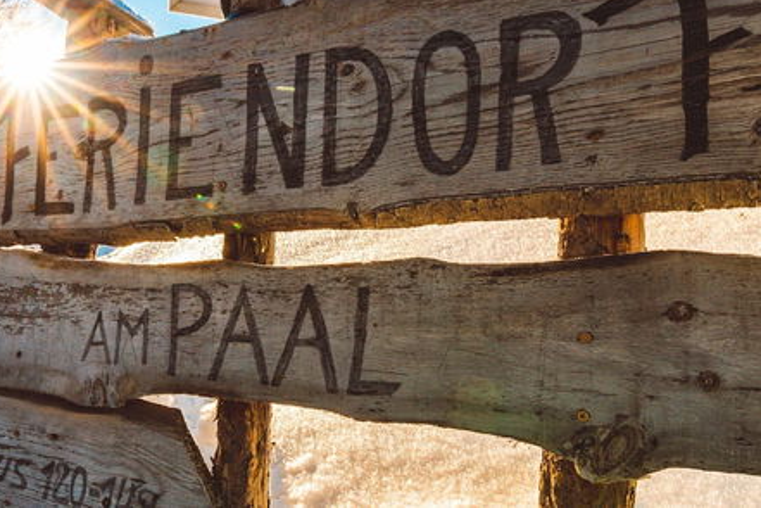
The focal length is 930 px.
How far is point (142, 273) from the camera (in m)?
1.39
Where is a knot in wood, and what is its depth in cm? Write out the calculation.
Location: (610, 451)
Edges: (573, 458), (649, 443)
Apparent size = √((649 − 573)² + (458 − 443)²) = 77 px
Physical size ≈ 9.0 cm
Distance from the camera = focal length × physical size / apparent size = 930 × 9.0 / 77 = 108.7 cm
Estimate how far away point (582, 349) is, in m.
1.11
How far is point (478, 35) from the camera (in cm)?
120.4
